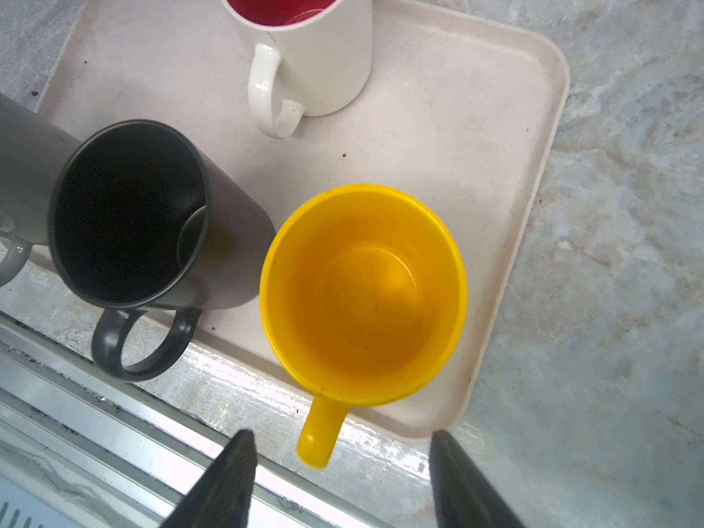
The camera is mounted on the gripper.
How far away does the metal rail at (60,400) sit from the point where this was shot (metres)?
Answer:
0.233 meters
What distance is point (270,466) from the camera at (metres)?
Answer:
0.215 meters
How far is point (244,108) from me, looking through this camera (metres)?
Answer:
0.247 meters
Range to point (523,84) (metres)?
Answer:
0.229 meters
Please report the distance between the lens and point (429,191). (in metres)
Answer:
0.225 meters
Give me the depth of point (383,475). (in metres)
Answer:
0.208 meters
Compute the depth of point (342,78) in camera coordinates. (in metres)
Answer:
0.205 meters
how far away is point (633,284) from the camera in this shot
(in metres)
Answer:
0.211 meters
